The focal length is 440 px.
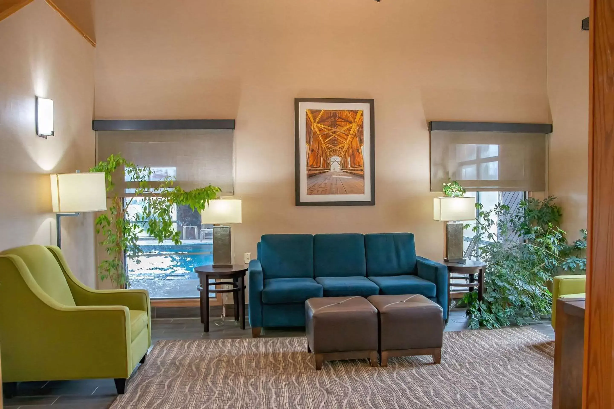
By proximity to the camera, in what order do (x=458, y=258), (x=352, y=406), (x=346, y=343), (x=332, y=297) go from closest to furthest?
(x=352, y=406)
(x=346, y=343)
(x=332, y=297)
(x=458, y=258)

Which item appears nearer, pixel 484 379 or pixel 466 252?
pixel 484 379

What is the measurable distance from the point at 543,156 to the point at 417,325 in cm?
344

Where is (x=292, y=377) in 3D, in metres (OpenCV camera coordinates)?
(-0.11, 1.28, 3.25)

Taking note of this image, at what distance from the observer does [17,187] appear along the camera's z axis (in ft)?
10.8

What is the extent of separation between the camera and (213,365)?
3.52 metres

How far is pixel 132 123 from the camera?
4.93 m

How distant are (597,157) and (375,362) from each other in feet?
8.15

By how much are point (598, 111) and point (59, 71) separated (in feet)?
14.1

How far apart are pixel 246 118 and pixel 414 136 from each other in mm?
2030

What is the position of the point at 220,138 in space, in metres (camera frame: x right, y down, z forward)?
(-1.00, -0.76, 5.07)

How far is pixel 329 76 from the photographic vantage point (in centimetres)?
523

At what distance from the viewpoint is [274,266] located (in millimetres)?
4766

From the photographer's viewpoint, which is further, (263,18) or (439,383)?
(263,18)

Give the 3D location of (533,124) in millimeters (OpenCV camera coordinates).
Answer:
(2834, -1003, 5516)

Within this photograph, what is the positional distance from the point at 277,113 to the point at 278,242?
1.52 m

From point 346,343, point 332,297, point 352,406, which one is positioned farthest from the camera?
point 332,297

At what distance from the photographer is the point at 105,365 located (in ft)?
9.65

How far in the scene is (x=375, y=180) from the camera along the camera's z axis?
5.32m

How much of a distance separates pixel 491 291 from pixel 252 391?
2952mm

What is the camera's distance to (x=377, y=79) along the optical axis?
5301mm

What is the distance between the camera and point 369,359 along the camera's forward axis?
3520mm
